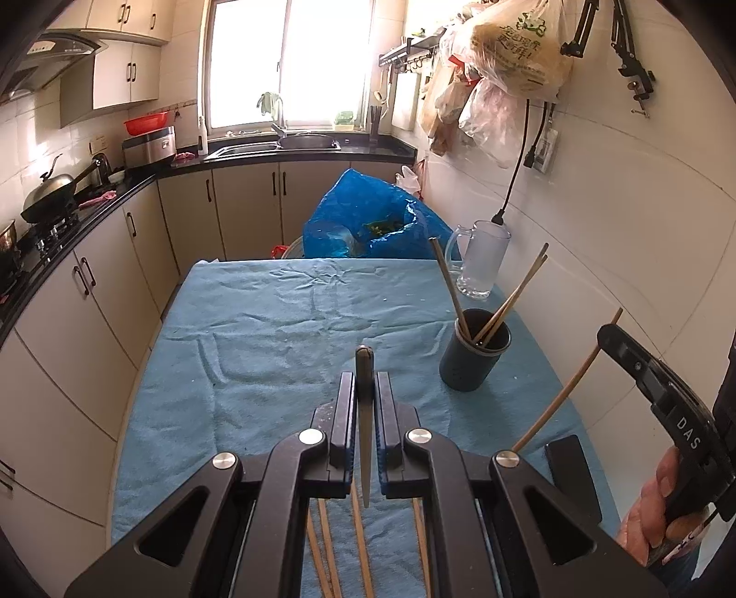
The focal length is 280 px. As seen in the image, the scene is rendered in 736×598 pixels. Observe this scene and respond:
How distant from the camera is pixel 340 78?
1454 millimetres

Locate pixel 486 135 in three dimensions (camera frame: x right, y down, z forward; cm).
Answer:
(32.0, -45.5, 59.3)

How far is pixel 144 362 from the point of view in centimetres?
109.7

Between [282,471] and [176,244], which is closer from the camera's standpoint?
[282,471]

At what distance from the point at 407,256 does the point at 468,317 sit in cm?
36.1

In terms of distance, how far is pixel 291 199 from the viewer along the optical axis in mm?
1400

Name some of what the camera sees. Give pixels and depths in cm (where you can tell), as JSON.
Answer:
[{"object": "dark utensil cup", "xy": [473, 357], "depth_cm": 34.4}, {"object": "glass mug", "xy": [483, 259]}, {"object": "blue cloth", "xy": [276, 331], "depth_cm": 44.9}]

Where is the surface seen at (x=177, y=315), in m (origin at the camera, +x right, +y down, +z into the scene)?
(-0.349, 0.015, 0.443)

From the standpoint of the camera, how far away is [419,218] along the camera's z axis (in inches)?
28.21

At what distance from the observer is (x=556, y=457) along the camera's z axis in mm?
296

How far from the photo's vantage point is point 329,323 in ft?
1.57

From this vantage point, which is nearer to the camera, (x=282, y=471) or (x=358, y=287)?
(x=282, y=471)

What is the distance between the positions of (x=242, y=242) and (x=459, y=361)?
4.920ft

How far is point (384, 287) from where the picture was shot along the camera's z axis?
1.871 feet

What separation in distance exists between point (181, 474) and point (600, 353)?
2.394ft

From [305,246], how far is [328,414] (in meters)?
0.71

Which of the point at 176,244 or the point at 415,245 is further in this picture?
the point at 176,244

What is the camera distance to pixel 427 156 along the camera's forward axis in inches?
46.90
